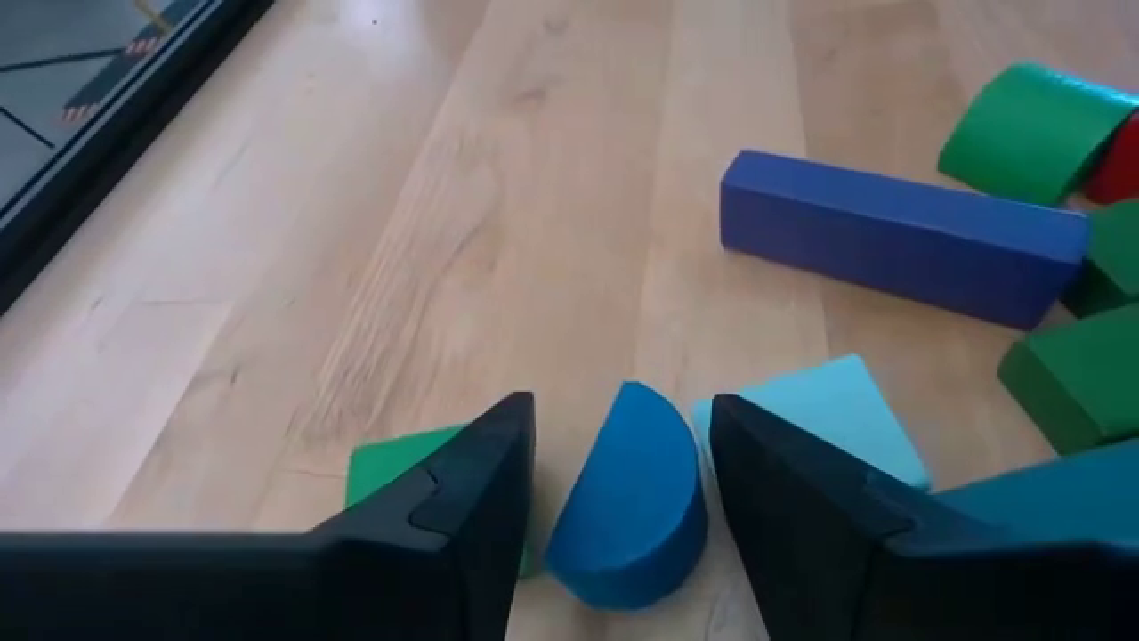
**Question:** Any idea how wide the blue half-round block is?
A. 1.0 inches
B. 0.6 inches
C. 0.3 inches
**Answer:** A. 1.0 inches

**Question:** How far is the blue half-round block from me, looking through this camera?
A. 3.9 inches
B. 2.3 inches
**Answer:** A. 3.9 inches

